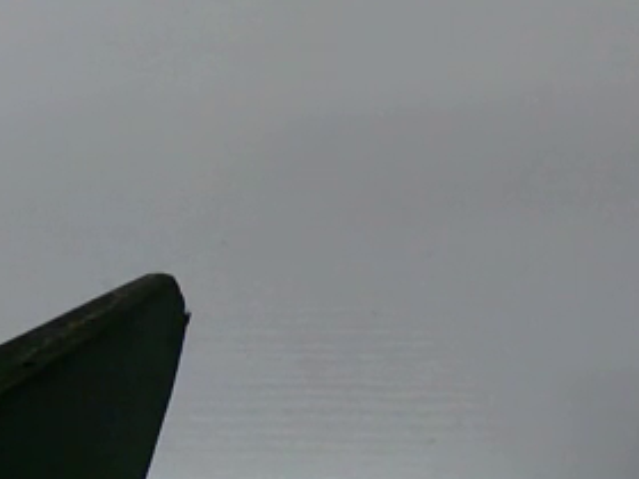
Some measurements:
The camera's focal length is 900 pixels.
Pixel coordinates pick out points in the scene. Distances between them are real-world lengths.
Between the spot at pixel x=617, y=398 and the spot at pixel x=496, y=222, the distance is 9 cm.
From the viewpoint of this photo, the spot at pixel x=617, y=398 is 36 cm away.
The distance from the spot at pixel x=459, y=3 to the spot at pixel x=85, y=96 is 20 cm.
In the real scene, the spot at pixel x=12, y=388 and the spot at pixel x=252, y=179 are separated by 35 cm, point to point.
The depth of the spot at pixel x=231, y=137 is 46 cm.
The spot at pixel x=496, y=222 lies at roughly 40 cm from the camera.
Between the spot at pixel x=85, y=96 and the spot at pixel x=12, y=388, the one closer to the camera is the spot at pixel x=12, y=388.
